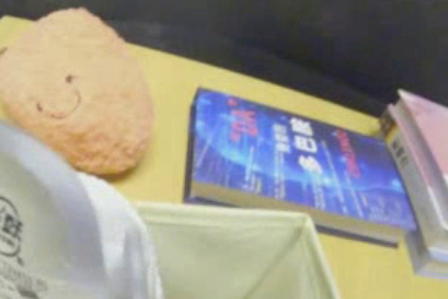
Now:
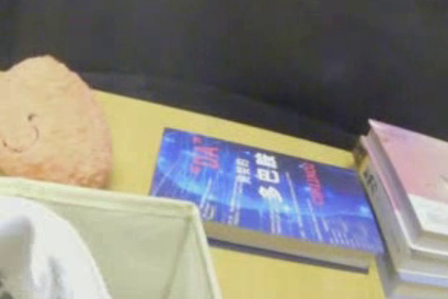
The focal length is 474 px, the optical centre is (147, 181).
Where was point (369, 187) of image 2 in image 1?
[398, 159]
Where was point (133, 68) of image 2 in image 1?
[154, 17]
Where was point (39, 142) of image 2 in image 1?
[81, 108]
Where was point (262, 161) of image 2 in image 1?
[298, 127]
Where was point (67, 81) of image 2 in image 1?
[105, 38]
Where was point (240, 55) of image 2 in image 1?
[266, 12]
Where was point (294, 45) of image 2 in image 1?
[322, 6]
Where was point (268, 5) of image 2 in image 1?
out of view
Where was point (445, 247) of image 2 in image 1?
out of view
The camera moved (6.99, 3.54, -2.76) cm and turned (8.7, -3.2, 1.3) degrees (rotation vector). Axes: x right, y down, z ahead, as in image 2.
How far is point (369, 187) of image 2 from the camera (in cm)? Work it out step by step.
Same point in image 1: (398, 159)
Lens distortion: too large to triangulate
Depth by eye ≈ 54.6 cm
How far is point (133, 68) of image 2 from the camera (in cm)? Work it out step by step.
Same point in image 1: (154, 17)
Lens distortion: too large to triangulate
Depth by eye ≈ 81.2 cm
